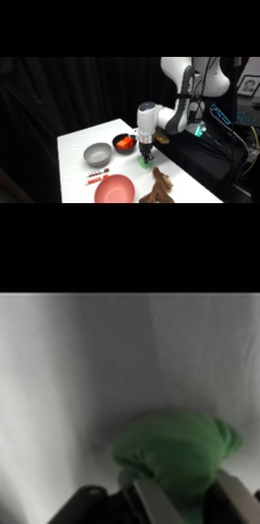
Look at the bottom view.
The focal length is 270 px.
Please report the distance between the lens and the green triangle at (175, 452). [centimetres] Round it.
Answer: 12 centimetres
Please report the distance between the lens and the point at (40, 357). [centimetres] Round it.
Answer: 16 centimetres
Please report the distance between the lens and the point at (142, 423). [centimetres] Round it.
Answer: 15 centimetres
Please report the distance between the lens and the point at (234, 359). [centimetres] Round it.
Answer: 16 centimetres
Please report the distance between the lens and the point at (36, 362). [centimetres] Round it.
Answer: 16 centimetres
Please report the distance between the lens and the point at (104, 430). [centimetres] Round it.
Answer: 16 centimetres
